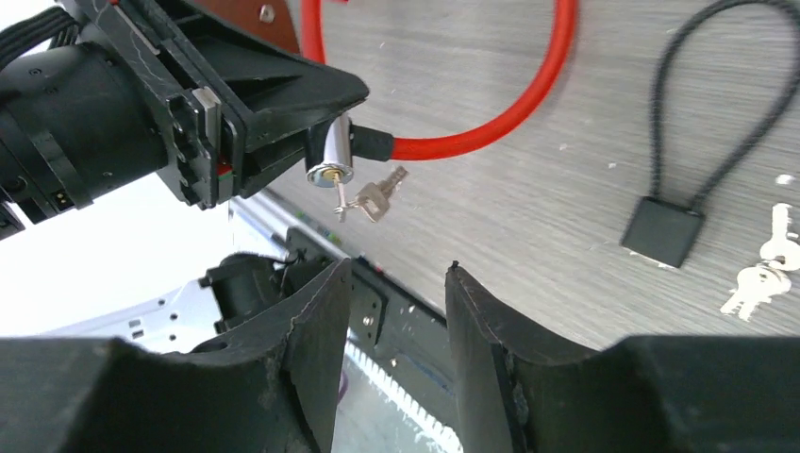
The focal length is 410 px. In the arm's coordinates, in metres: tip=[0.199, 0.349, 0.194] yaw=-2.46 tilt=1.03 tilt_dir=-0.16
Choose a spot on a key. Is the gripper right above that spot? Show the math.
Key: at (778, 252)
Going straight down, the gripper lands at: (600, 220)
Offset right in the image ≈ 0.089 m
Offset up in the image ≈ -0.004 m
Image right, in the arm's axes = (cos(yaw), sin(yaw)) = (cos(-2.46), sin(-2.46)) = (-0.777, -0.630)
Image up, in the arm's axes = (-sin(yaw), cos(yaw)) = (0.630, -0.777)
Move = offset right · image right + offset up · image up = 0.089 · (-0.777, -0.630) + (-0.004) · (0.630, -0.777) = (-0.072, -0.053) m
New position = tip + move = (0.199, 0.349) + (-0.072, -0.053) = (0.127, 0.296) m
Distance to move = √((-0.072)² + (-0.053)²) = 0.089 m
Lined up (within 0.02 m)? 0.089 ≥ 0.02, so no
